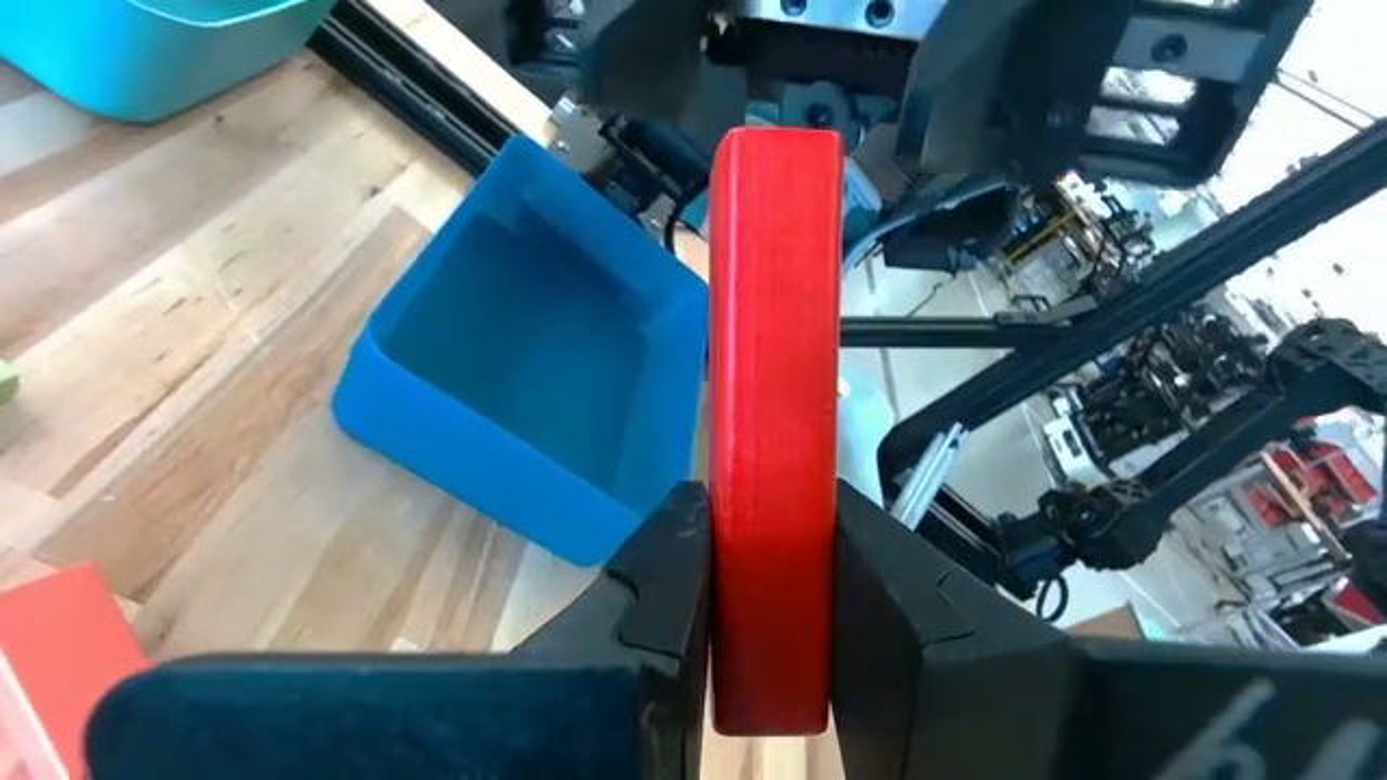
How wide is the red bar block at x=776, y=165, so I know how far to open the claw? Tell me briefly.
Around 1.5 centimeters across.
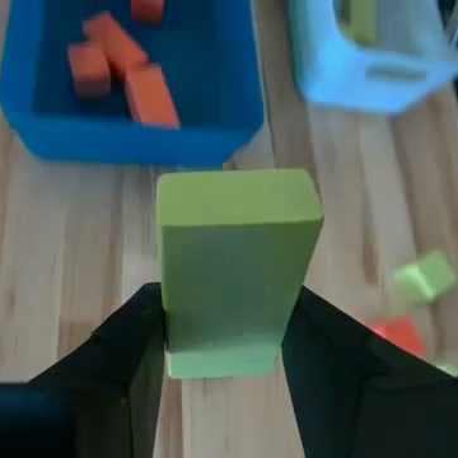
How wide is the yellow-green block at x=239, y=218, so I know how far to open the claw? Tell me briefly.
Around 2.9 centimeters across.
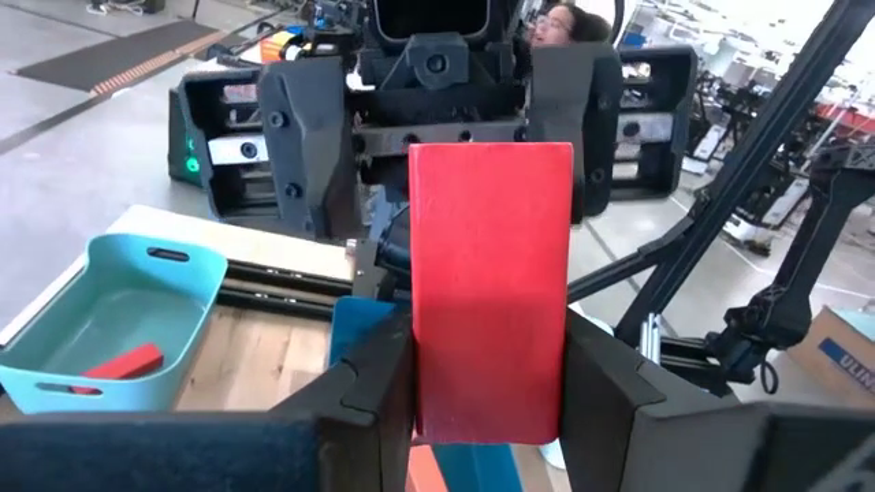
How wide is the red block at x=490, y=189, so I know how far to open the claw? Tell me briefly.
Around 3.0 centimeters across.
